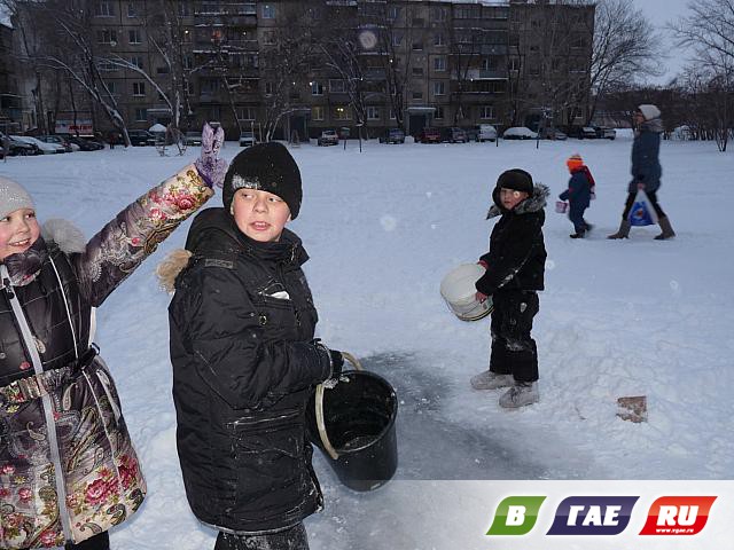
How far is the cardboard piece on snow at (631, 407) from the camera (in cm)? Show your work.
Edge pixels: (617, 409), (647, 409)
Actual size: about 18.5 cm
Size in the image = 647 - 617 = 30 px
Focal length: about 600 px
Depth = focal length * actual size / size in the image = 600 * 18.5 / 30 = 370.0 cm
